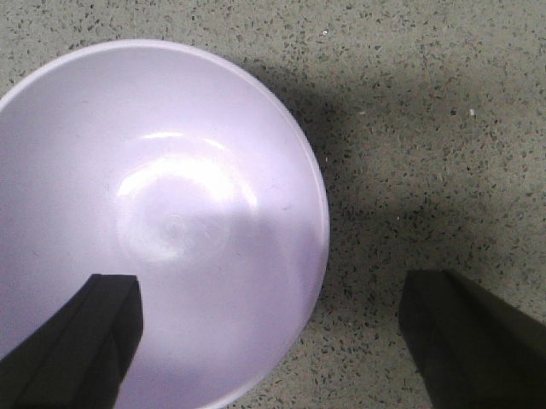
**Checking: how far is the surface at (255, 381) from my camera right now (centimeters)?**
14.3 centimeters

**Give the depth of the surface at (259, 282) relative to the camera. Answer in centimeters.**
18.0 centimeters

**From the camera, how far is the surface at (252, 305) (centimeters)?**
17.5 centimeters

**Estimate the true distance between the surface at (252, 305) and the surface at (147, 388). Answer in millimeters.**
49 millimeters

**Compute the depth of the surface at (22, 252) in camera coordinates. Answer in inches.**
6.4 inches

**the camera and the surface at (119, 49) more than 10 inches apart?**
no

